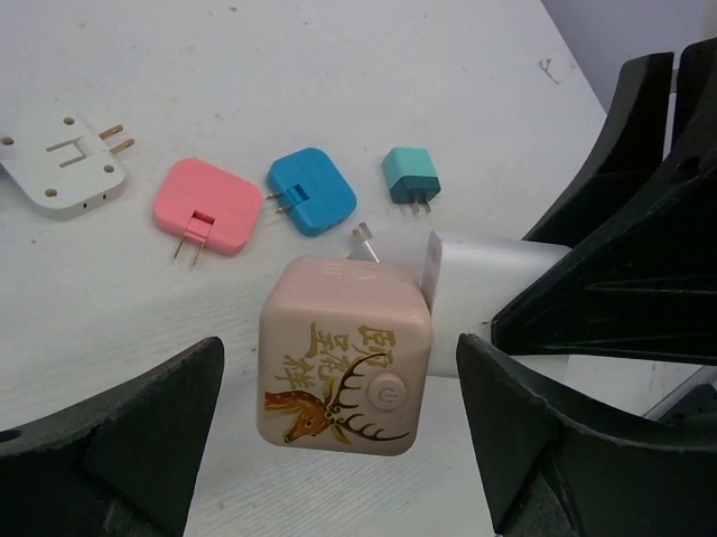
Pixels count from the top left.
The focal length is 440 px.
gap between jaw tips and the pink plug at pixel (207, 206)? The gap from the gripper tips to the pink plug at pixel (207, 206) is around 0.190 metres.
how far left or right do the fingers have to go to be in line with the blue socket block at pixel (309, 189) Relative to the jaws, the side-to-side position of the blue socket block at pixel (309, 189) is 0.034 metres to the left.
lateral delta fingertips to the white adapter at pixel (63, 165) The lateral move that lines the hand up with the white adapter at pixel (63, 165) is 0.175 metres to the left.
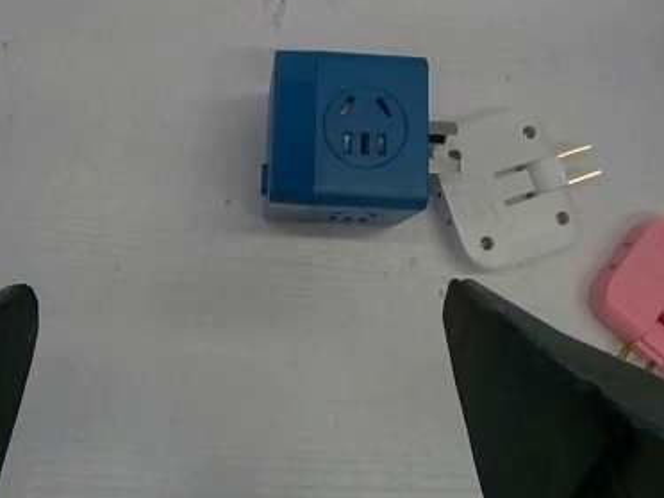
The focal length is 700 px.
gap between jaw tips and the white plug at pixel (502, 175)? The gap from the gripper tips to the white plug at pixel (502, 175) is around 0.186 metres.
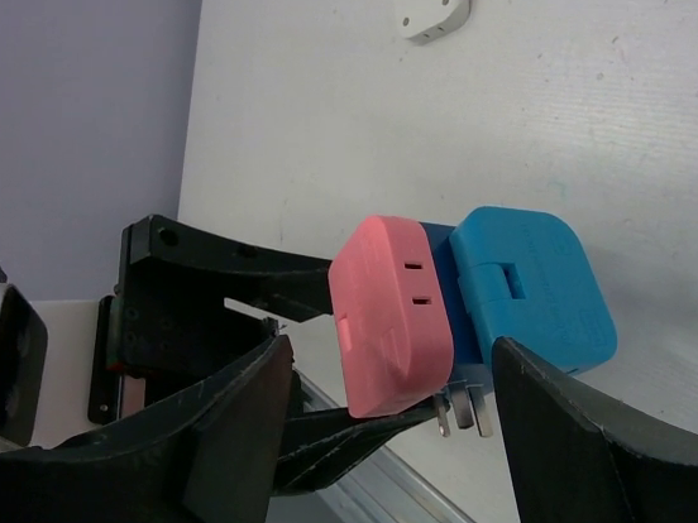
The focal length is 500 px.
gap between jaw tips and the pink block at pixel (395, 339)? The gap from the gripper tips to the pink block at pixel (395, 339) is around 0.006 metres.
